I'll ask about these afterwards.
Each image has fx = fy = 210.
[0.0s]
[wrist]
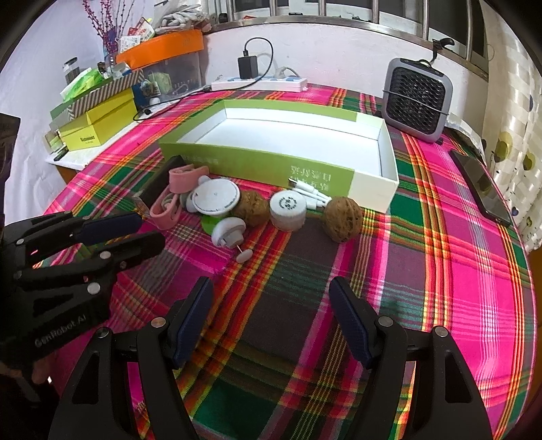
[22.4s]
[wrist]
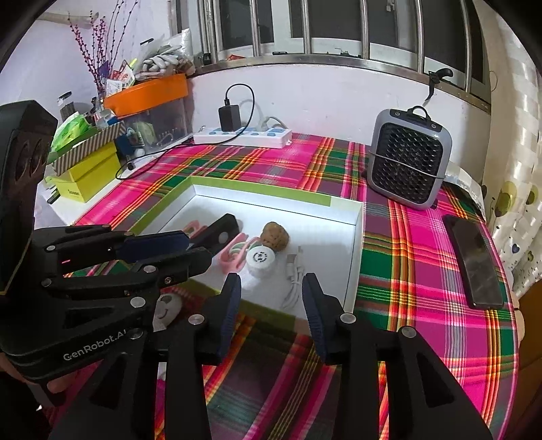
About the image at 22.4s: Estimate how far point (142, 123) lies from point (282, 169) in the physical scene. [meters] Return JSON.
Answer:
{"result_m": 0.439}
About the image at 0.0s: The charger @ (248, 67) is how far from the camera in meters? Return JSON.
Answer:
{"result_m": 0.419}
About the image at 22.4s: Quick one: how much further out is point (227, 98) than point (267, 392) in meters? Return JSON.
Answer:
{"result_m": 0.325}
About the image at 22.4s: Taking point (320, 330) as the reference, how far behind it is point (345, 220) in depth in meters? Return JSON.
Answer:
{"result_m": 0.163}
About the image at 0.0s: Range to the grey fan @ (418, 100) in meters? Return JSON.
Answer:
{"result_m": 0.221}
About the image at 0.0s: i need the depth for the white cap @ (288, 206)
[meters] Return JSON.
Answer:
{"result_m": 0.149}
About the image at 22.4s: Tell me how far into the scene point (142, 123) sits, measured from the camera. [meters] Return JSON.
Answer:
{"result_m": 0.453}
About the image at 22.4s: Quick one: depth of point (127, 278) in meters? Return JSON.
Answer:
{"result_m": 0.083}
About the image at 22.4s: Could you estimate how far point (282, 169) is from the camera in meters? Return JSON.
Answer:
{"result_m": 0.357}
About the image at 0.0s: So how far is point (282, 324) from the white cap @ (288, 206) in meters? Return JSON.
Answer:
{"result_m": 0.081}
